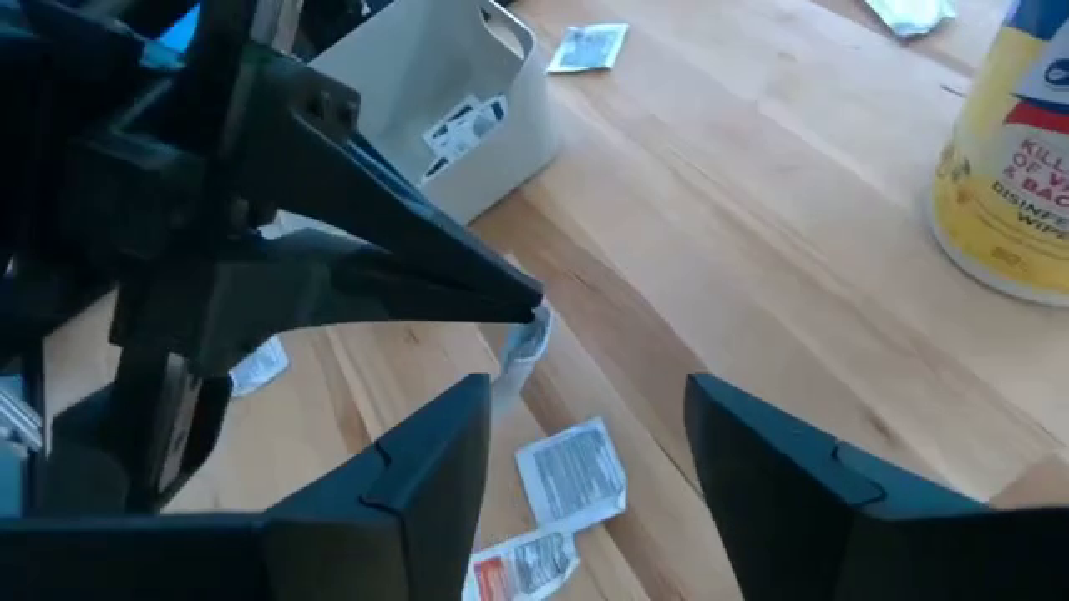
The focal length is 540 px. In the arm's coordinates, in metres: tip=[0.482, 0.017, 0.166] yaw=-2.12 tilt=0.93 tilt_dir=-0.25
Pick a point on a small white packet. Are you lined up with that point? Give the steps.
Small white packet: pixel (573, 476)
Going straight down, the gripper lands at: (701, 512)
Offset right in the image ≈ -0.060 m
Offset up in the image ≈ 0.020 m
Image right, in the arm's axes = (cos(yaw), sin(yaw)) = (cos(-2.12), sin(-2.12)) = (-0.522, -0.853)
Image up, in the arm's axes = (-sin(yaw), cos(yaw)) = (0.853, -0.522)
Move = offset right × image right + offset up × image up = -0.060 × (-0.522, -0.853) + 0.020 × (0.853, -0.522) = (0.048, 0.041) m
New position = tip + move = (0.482, 0.017) + (0.048, 0.041) = (0.530, 0.058) m
Distance to move = √(0.048² + 0.041²) = 0.063 m
Lined up (within 0.02 m)? 0.063 ≥ 0.02, so no
